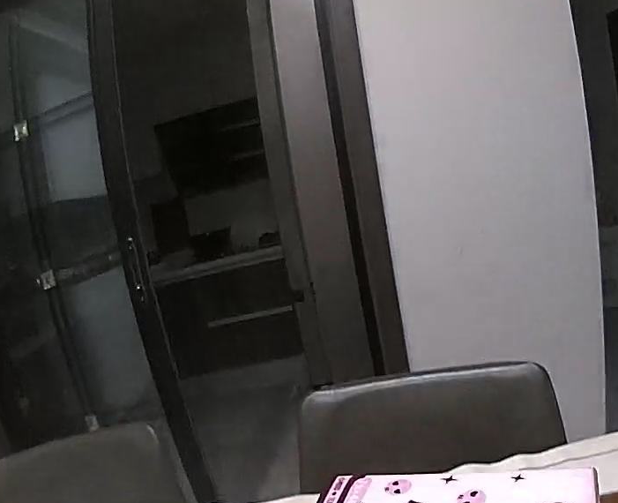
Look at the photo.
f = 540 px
Question: I need to know which is nearer the camera, the surface at (285, 428) or the surface at (56, 300).
Answer: The surface at (56, 300)

Question: Tell me the distance from the camera to the surface at (523, 84). I need it in m.
Answer: 1.34 m

Question: Which is nearest the camera out of the surface at (586, 80) and the surface at (104, 196)?
Answer: The surface at (104, 196)

Question: Between the surface at (104, 196) and the surface at (332, 118), how far is it? I need it in m.
Answer: 0.72 m

Question: Give me the range from the camera to the surface at (332, 118). I need it in m.
Answer: 1.49 m

Question: Where along the depth axis is the surface at (38, 100), counting from the camera? I need it in m.
Answer: 1.59 m

Question: The surface at (523, 84) to the surface at (586, 80), how far? I need it in m.
Answer: 2.40 m

